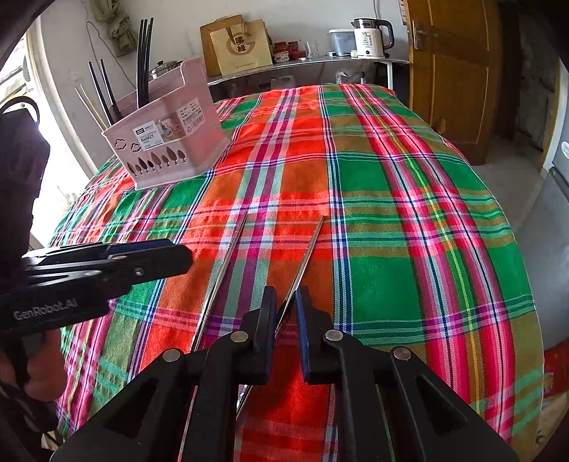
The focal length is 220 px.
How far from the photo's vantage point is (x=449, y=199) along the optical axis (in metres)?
0.145

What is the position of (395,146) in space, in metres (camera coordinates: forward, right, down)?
(0.208, 0.121, -0.093)

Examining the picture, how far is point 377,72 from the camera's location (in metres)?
1.083

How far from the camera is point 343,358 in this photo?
0.063m

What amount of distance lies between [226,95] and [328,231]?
1.495 meters

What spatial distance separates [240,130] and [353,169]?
0.688 feet

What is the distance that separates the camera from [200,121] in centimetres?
22.7

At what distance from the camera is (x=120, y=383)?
98mm

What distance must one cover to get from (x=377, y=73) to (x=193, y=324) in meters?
1.607

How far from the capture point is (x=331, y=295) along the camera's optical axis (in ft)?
0.407

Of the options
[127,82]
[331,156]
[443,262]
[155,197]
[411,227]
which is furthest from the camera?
[127,82]

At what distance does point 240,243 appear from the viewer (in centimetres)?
16.3

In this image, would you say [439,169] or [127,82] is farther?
[127,82]

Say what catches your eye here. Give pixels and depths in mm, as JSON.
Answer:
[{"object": "pink basket", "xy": [167, 141], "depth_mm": 216}, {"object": "worktop", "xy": [411, 198], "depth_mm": 157}]

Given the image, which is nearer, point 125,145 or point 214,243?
point 214,243

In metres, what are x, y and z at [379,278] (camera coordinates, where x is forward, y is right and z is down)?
(0.123, 0.057, 0.029)

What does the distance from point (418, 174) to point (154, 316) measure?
0.818 ft

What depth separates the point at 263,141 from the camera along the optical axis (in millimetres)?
269
